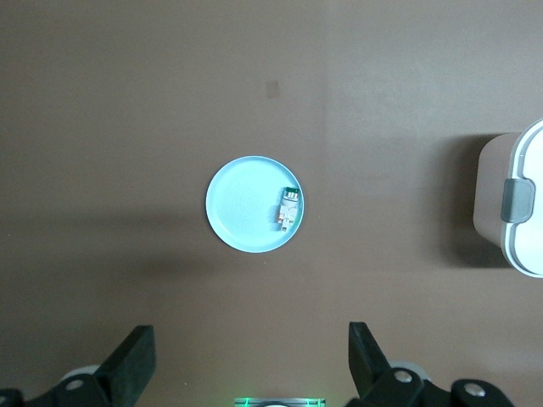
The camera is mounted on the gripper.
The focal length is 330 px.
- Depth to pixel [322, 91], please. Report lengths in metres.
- approx. 0.597 metres
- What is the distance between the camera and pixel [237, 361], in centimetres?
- approx. 69.7 centimetres
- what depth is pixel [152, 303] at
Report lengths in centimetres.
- approx. 68.0 centimetres
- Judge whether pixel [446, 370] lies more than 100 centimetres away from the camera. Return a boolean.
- false
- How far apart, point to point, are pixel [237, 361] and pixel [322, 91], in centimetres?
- approx. 57.3 centimetres
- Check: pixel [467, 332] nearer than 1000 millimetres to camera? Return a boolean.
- true
